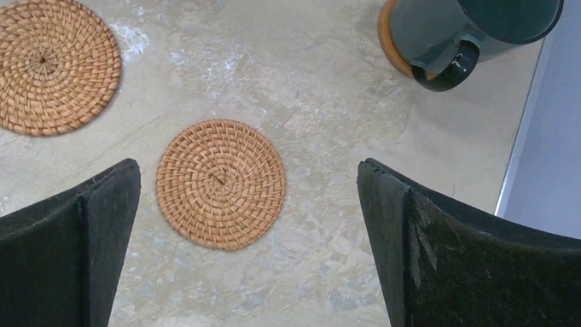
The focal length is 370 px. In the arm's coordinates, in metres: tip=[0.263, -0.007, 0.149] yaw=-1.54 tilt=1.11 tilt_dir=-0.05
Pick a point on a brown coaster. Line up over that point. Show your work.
Brown coaster: at (222, 172)
Where the gripper would land: (221, 184)
Error right in the image ~ 0.000 m
Error up in the image ~ 0.009 m
Image right, in the arm's axes = (cos(yaw), sin(yaw)) = (cos(-1.54), sin(-1.54)) = (0.031, -1.000)
Image up, in the arm's axes = (-sin(yaw), cos(yaw)) = (1.000, 0.031)
Move = error right * image right + error up * image up = 0.000 * (0.031, -1.000) + 0.009 * (1.000, 0.031) = (0.009, 0.000) m
Target = tip + move = (0.263, -0.007) + (0.009, 0.000) = (0.272, -0.007) m
Distance to move = sqrt(0.009**2 + 0.000**2) = 0.009 m
Already lined up (within 0.02 m)? 0.009 < 0.02, so yes
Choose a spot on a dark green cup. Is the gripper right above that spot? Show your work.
Dark green cup: at (480, 6)
Where the gripper would land: (221, 184)
Error right in the image ~ 0.218 m
Error up in the image ~ 0.152 m
Image right, in the arm's axes = (cos(yaw), sin(yaw)) = (cos(-1.54), sin(-1.54)) = (0.031, -1.000)
Image up, in the arm's axes = (-sin(yaw), cos(yaw)) = (1.000, 0.031)
Move = error right * image right + error up * image up = 0.218 * (0.031, -1.000) + 0.152 * (1.000, 0.031) = (0.159, -0.213) m
Target = tip + move = (0.263, -0.007) + (0.159, -0.213) = (0.422, -0.220) m
Distance to move = sqrt(0.159**2 + (-0.213)**2) = 0.266 m
Lined up (within 0.02 m)? 0.266 >= 0.02, so no
